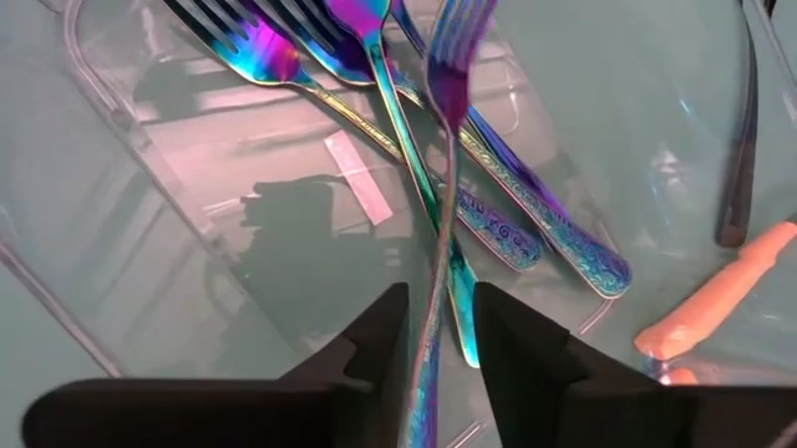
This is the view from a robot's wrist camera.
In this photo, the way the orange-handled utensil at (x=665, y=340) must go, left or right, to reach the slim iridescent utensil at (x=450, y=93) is left.
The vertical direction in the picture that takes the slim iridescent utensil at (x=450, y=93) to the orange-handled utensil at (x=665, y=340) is down.
